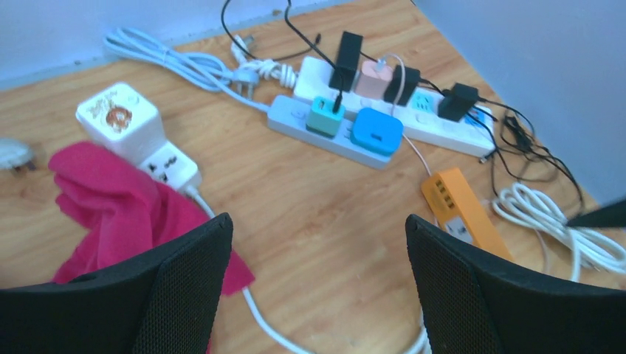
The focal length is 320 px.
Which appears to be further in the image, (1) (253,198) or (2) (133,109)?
(1) (253,198)

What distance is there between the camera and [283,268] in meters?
0.366

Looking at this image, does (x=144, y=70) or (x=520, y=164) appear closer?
(x=144, y=70)

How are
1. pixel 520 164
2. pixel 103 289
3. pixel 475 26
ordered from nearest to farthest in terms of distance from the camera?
pixel 103 289 → pixel 520 164 → pixel 475 26

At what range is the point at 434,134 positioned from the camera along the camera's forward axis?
0.457 meters

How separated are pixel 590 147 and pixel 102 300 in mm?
669

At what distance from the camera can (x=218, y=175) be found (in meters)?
0.401

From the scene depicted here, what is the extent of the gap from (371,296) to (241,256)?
15.8 centimetres

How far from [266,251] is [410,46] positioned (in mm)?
441

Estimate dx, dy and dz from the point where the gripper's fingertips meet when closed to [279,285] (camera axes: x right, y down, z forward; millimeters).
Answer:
(-43, 99, 207)

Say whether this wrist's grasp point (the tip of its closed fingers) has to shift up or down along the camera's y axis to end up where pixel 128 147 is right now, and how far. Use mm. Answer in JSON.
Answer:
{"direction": "up", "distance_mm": 52}

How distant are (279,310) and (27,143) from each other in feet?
1.171

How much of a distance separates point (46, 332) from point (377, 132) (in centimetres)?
39.4

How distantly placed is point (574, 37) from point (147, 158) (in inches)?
24.50

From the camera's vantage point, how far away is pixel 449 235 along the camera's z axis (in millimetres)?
114

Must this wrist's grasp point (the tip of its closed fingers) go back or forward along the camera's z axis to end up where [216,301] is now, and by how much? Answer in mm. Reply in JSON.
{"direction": "back", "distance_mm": 21}

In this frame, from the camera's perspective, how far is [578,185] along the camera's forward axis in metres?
0.491

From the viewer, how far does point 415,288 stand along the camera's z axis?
1.251 feet

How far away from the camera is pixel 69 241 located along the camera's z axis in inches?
13.30

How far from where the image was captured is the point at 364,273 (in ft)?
1.244

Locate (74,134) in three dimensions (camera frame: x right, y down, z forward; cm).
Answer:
(-30.2, -5.7, 39.0)

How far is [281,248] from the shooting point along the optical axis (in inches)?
14.75

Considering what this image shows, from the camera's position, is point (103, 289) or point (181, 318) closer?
point (103, 289)

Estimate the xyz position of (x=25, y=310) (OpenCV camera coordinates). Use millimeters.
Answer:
(-45, 20, 49)

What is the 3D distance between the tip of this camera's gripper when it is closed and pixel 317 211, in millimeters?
254

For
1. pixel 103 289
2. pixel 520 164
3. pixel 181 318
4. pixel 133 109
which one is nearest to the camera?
pixel 103 289

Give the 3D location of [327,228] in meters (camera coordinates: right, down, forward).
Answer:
(0.011, 0.060, 0.395)
